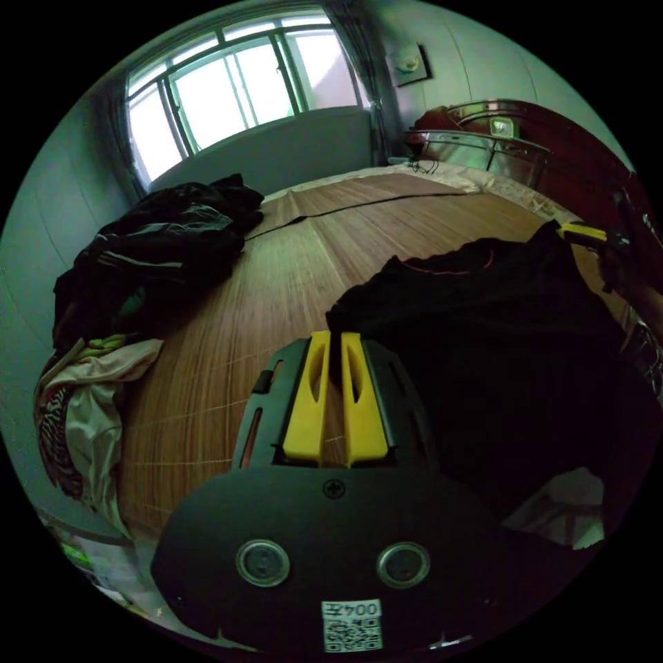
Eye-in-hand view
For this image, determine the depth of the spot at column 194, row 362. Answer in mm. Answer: 255
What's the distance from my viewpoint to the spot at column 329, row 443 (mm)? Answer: 159
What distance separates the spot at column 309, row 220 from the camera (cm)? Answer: 51.0
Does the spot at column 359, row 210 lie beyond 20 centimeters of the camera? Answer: yep
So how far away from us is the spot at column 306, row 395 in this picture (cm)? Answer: 8.0
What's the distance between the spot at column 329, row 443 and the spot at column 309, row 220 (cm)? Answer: 56.3
